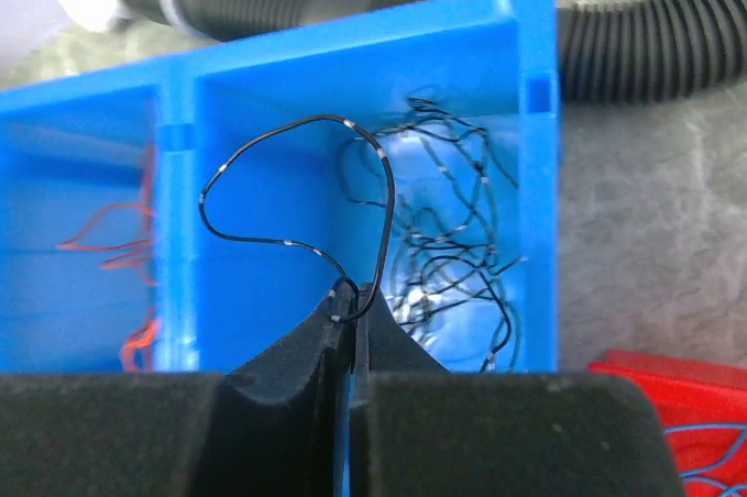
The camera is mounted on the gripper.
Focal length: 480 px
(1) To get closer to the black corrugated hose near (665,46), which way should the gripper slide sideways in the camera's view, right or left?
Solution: right
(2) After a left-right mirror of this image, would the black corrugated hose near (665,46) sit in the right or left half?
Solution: left
